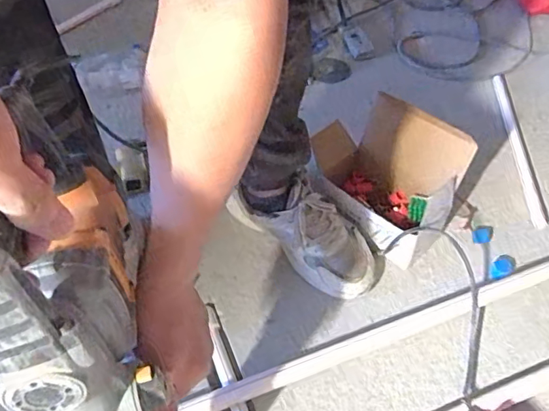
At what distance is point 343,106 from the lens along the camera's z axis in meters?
1.13

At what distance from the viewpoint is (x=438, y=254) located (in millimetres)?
792

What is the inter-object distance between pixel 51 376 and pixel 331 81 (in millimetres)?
986

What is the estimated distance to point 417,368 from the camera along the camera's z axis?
0.67 m

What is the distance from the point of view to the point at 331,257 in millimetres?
736

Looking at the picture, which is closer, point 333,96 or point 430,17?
point 333,96

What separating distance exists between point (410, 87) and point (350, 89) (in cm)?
13.2

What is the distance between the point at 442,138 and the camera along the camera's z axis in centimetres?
75.1

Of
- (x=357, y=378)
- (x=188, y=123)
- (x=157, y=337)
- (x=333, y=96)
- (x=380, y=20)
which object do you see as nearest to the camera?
(x=188, y=123)

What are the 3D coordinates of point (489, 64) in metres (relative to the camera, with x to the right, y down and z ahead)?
(0.496, -0.327, 1.154)

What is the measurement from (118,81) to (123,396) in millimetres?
892

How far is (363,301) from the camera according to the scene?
751 millimetres

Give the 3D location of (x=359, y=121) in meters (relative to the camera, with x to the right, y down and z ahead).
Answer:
(0.188, -0.187, 1.113)

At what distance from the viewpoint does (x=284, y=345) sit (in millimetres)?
716

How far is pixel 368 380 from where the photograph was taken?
2.189ft

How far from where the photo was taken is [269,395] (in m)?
0.65

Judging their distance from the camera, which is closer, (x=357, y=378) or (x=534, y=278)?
(x=357, y=378)

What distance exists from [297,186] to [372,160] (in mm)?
172

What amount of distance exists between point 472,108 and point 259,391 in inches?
28.99

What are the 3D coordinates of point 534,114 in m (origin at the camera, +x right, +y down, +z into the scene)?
(0.561, -0.196, 1.075)

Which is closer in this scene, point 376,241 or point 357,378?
point 357,378

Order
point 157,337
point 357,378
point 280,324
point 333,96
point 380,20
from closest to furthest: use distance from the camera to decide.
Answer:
point 157,337
point 357,378
point 280,324
point 333,96
point 380,20

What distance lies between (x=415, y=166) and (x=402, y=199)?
0.06 m
